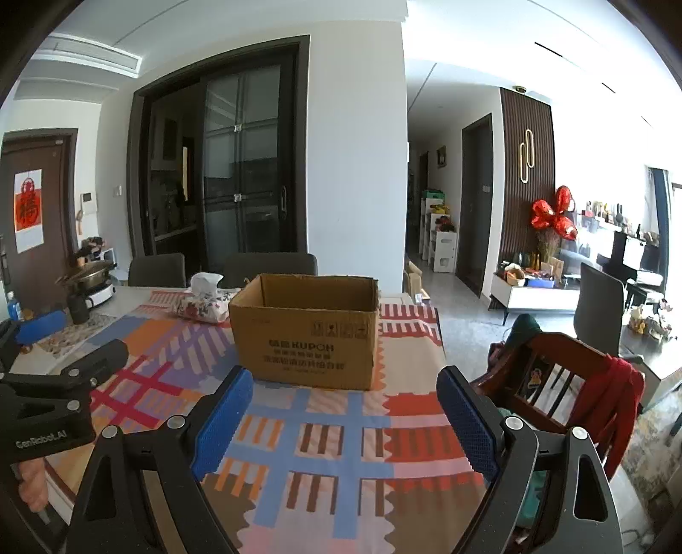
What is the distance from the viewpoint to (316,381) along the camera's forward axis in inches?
16.53

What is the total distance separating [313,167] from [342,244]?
506 mm

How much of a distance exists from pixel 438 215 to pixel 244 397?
4086 mm

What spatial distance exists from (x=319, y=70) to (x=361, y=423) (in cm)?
177.1

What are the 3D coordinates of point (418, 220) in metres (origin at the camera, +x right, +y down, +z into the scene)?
(1.388, -1.379, 4.687)

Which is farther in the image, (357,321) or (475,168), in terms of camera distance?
(475,168)

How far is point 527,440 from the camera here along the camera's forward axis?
0.189 ft

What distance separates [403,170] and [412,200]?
369.2 centimetres

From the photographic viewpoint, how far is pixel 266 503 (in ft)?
0.719

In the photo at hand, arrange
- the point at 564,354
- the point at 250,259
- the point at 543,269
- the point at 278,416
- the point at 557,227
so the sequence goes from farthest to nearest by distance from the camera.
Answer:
1. the point at 543,269
2. the point at 557,227
3. the point at 250,259
4. the point at 564,354
5. the point at 278,416

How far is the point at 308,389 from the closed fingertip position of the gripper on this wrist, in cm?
32.4

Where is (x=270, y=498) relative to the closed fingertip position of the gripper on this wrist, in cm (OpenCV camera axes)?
(-8.8, 20.1, 9.8)

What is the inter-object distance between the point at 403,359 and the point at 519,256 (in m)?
2.336

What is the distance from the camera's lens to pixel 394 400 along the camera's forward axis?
393mm

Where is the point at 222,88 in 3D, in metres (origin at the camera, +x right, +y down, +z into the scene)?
(-0.869, -1.457, 1.289)

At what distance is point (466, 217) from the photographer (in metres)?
3.214

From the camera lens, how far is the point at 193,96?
83.14 inches

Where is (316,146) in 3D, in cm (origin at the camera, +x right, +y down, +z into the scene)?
(-16.5, -86.2, 137.1)

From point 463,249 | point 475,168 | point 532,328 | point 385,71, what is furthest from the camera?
point 463,249

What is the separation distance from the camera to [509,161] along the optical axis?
6.258 ft

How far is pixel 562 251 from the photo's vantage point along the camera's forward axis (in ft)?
6.687

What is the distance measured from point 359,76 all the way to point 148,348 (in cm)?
169.5

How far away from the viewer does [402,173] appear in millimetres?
1407

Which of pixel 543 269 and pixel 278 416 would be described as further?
pixel 543 269

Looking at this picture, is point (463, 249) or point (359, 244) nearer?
point (359, 244)

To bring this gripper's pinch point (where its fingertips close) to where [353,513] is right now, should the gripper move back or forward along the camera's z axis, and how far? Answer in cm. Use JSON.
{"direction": "forward", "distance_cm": 8.5}

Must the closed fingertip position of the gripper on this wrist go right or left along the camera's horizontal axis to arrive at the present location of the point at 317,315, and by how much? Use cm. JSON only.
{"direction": "left", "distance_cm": 3.9}
